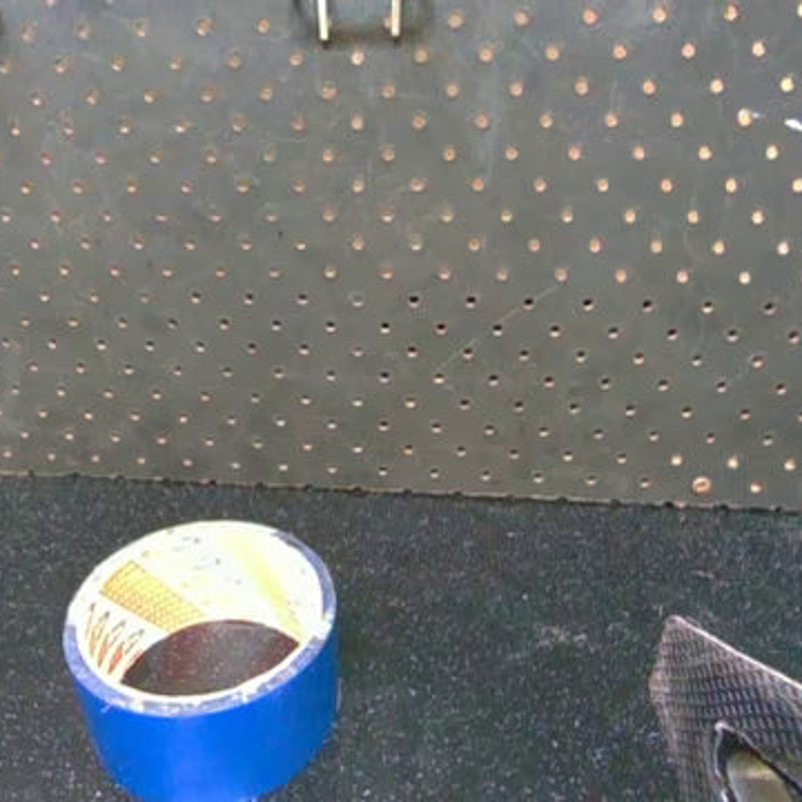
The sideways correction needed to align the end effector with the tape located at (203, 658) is 4.9 centimetres left.
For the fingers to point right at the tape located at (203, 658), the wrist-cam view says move down.
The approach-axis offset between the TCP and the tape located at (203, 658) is 13.4 centimetres.
